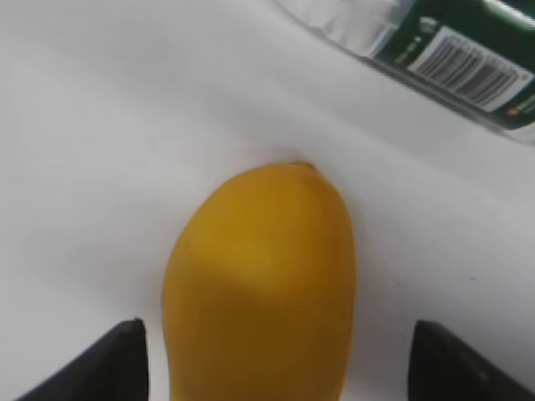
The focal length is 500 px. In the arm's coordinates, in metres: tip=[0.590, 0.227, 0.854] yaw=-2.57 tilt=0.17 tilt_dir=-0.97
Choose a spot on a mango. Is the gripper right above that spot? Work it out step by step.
Mango: at (262, 322)
Spot straight below the gripper: (275, 312)
Error right in the image ≈ -0.004 m
Error up in the image ≈ -0.002 m
Image right, in the arm's axes = (cos(yaw), sin(yaw)) = (cos(-2.57), sin(-2.57)) = (-0.841, -0.541)
Image up, in the arm's axes = (-sin(yaw), cos(yaw)) = (0.541, -0.841)
Move = error right · image right + error up · image up = -0.004 · (-0.841, -0.541) + (-0.002) · (0.541, -0.841) = (0.002, 0.004) m
New position = tip + move = (0.590, 0.227) + (0.002, 0.004) = (0.592, 0.231) m
Length of the move = √(0.002² + 0.004²) = 0.004 m
Lined up (within 0.02 m)? 0.004 < 0.02, so yes
